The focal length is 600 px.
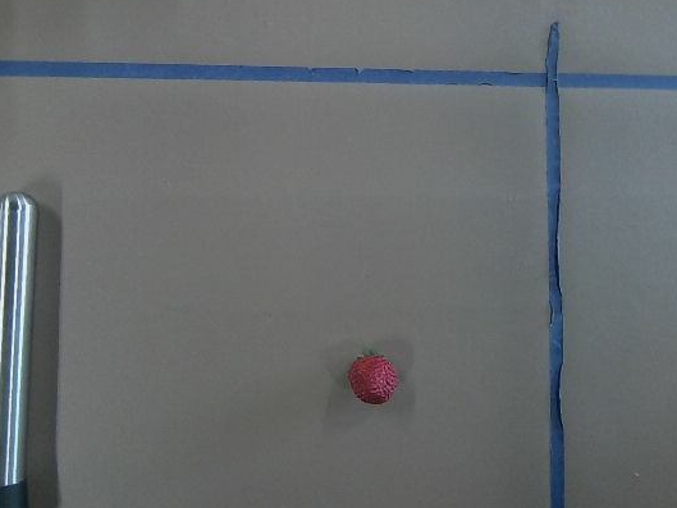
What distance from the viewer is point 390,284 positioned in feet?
1.297

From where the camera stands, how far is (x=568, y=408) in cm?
41.2

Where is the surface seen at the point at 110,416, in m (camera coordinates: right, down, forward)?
(-0.143, 0.102, 0.369)

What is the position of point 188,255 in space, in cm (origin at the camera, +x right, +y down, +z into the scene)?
(-9.6, 0.1, 37.7)

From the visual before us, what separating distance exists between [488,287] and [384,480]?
14.5cm

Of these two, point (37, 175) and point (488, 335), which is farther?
point (488, 335)

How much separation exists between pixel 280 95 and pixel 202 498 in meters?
0.264

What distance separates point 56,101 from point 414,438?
0.315 m

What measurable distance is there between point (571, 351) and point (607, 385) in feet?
0.116

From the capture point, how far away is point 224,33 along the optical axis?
381 mm

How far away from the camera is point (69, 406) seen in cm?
36.5

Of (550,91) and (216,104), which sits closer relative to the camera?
(216,104)

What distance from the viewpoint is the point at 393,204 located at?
1.299 ft

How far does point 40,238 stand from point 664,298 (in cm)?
41.8

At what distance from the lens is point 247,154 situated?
38.2cm

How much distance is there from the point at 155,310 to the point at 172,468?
0.333ft

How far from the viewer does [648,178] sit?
1.384ft

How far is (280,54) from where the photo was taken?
0.386 m

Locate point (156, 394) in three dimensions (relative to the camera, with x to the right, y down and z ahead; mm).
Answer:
(-115, 89, 373)

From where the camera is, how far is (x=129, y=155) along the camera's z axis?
14.63 inches

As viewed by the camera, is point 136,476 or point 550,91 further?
point 550,91
